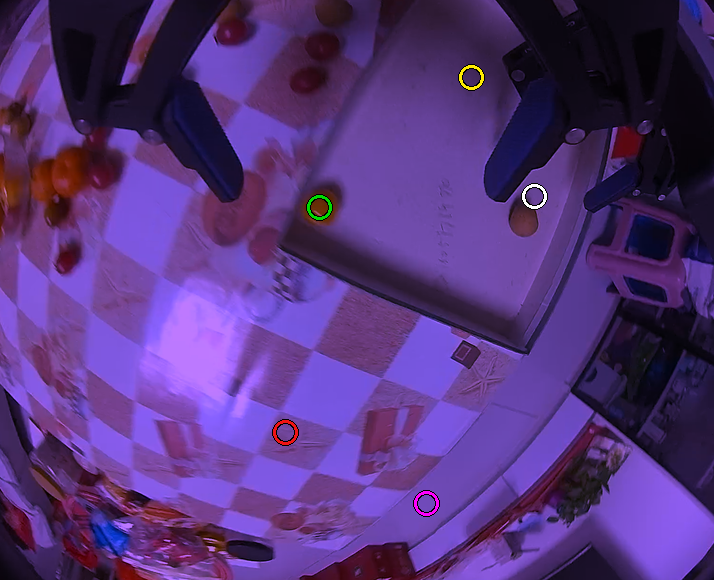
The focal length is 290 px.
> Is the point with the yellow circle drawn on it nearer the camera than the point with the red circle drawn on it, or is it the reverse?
The point with the yellow circle drawn on it.
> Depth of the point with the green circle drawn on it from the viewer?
16.5 cm.
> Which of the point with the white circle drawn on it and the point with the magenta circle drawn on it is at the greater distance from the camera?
The point with the magenta circle drawn on it.
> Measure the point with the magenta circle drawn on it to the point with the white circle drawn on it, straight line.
157.0 cm.
